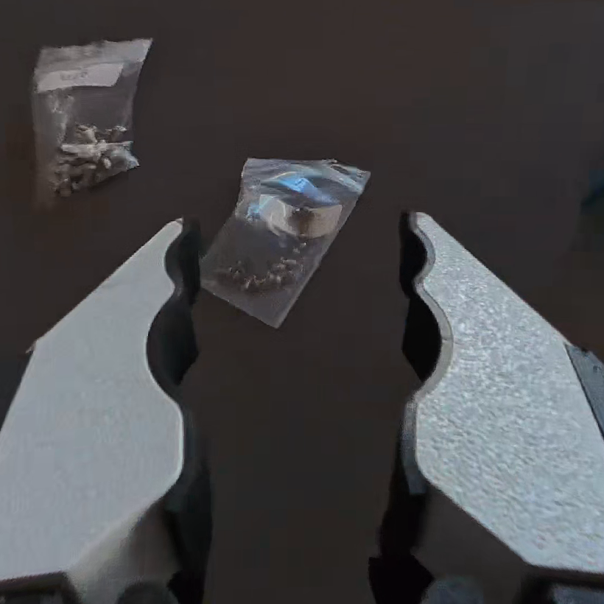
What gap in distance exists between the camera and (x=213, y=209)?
0.189m

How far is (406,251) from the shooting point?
12.6 centimetres

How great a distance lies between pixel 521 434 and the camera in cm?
7.9

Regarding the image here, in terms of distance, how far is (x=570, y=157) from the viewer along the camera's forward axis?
18.9cm

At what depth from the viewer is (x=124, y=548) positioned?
68 mm

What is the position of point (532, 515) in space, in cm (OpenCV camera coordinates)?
(2.7, 2.4, 6.9)

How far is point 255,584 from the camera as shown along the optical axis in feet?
0.530

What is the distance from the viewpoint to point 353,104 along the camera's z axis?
0.197 meters

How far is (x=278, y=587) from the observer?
0.161 metres

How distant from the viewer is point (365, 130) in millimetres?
195
